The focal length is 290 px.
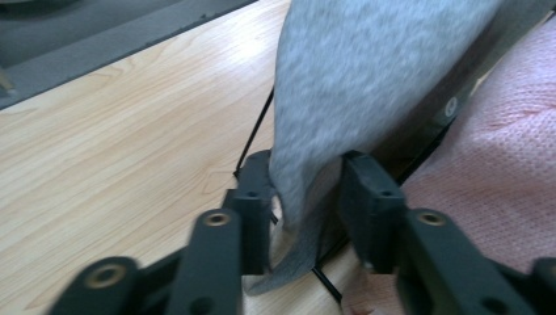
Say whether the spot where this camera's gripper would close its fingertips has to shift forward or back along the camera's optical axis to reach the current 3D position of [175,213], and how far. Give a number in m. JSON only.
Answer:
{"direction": "forward", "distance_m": 0.098}

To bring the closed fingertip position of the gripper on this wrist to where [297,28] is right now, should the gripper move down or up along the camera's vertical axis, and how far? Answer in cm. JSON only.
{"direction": "up", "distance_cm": 4.4}

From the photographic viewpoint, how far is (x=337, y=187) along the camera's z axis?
120 mm

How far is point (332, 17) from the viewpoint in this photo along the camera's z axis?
83mm

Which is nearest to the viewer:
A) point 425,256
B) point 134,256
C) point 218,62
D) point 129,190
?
point 425,256

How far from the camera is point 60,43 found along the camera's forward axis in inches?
46.67

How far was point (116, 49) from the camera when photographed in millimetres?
1183

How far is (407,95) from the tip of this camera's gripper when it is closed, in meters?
0.056

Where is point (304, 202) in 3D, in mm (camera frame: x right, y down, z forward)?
(9, 16, 102)

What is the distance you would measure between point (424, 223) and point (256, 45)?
0.298 metres

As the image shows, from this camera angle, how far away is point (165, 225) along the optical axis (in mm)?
207

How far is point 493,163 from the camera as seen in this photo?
78 millimetres

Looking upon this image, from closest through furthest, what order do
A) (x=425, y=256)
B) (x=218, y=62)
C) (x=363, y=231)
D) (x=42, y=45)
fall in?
(x=425, y=256) → (x=363, y=231) → (x=218, y=62) → (x=42, y=45)

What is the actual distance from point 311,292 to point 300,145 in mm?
135

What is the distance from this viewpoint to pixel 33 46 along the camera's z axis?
117.2 centimetres

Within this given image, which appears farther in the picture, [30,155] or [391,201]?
[30,155]

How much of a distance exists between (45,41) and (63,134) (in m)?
1.323

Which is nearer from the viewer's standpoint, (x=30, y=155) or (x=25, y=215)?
(x=25, y=215)

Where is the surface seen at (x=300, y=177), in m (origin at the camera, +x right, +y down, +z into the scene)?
(0.007, 0.007, 0.092)

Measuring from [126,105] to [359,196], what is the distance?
0.836ft

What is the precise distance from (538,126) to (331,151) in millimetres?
54

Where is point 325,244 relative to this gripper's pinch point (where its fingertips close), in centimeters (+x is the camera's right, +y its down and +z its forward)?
(2.1, 4.8, 6.9)

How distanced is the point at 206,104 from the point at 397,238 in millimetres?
232

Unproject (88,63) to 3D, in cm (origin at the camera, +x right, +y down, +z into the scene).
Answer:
(-76.0, -37.6, 112.9)

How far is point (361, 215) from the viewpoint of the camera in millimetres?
82

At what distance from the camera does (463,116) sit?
9.4 cm

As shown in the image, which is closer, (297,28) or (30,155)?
(297,28)
